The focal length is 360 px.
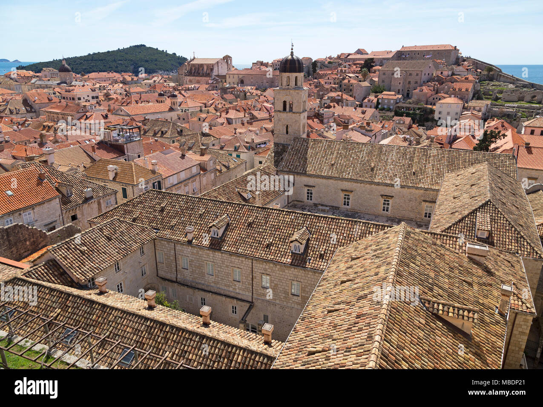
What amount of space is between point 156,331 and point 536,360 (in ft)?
69.8

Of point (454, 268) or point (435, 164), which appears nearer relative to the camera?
point (454, 268)

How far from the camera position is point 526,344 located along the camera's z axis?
2177 centimetres

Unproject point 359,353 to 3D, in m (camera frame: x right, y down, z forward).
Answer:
(2.44, 4.16, 10.10)

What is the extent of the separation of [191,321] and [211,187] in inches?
1179

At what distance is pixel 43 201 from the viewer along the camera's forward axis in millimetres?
26819

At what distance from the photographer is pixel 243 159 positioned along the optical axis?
52889 millimetres

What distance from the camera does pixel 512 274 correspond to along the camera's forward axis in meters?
16.4

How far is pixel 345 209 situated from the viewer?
3347 cm

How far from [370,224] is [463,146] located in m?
47.1

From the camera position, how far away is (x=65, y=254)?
18596 mm

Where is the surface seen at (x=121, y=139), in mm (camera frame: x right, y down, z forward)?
(-18732, -8061, 45233)

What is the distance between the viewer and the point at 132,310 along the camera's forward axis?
15.0 m

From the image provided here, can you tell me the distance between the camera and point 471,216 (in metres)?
20.3

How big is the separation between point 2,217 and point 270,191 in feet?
67.6

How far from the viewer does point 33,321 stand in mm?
14795

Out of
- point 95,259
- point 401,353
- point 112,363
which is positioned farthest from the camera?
point 95,259

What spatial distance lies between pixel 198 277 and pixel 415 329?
14505mm

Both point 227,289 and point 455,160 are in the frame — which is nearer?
point 227,289

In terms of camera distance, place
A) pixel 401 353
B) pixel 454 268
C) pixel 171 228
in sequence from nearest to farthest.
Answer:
1. pixel 401 353
2. pixel 454 268
3. pixel 171 228

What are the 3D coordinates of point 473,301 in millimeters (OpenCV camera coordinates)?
(7679, 3727, 13806)

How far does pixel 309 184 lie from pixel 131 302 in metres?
21.2
